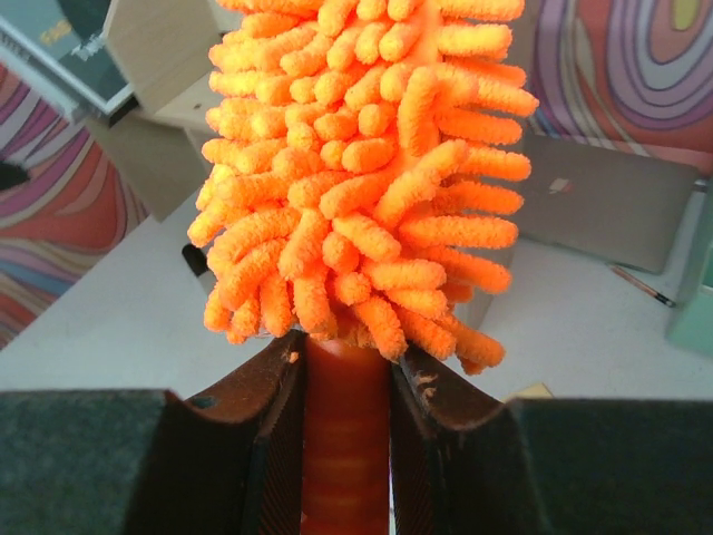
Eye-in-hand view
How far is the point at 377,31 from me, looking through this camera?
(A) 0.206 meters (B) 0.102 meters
(B) 0.102 meters
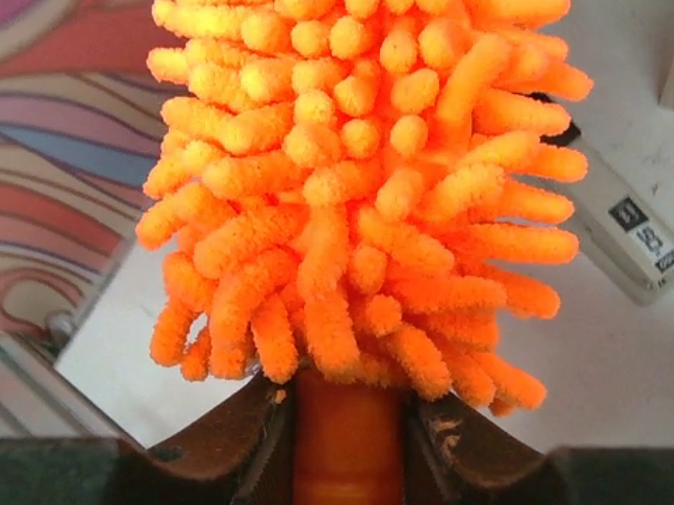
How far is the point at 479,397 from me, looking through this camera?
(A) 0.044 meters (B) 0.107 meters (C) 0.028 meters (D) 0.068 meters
(B) 0.107 meters
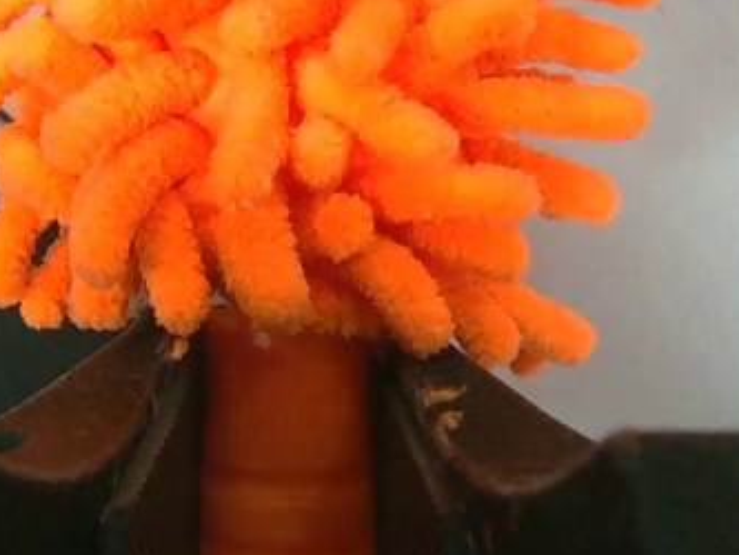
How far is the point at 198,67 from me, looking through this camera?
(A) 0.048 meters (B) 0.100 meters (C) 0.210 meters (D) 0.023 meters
(B) 0.100 meters
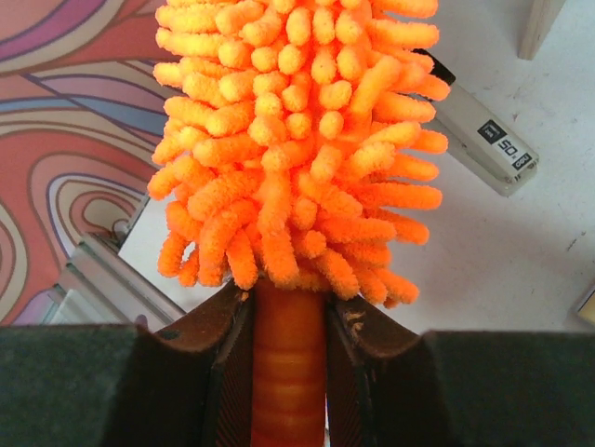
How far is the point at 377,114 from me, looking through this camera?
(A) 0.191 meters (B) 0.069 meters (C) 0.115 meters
(C) 0.115 meters
